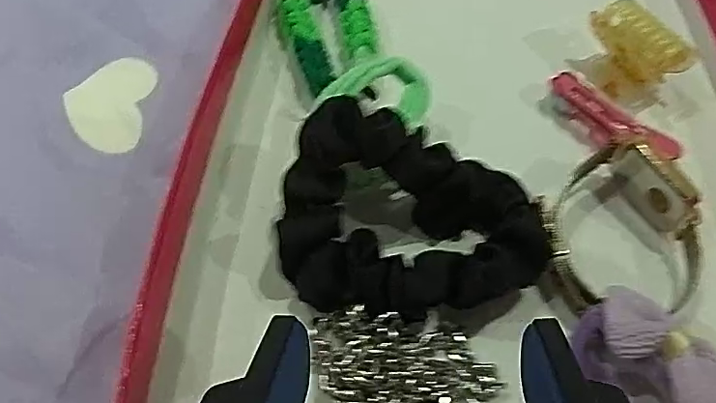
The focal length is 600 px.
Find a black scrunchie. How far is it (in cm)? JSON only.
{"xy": [331, 273], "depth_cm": 15.9}
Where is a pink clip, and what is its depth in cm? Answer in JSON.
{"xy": [605, 120], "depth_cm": 21.5}
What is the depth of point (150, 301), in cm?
13.7
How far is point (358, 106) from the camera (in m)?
0.17
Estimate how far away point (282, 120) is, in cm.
20.6
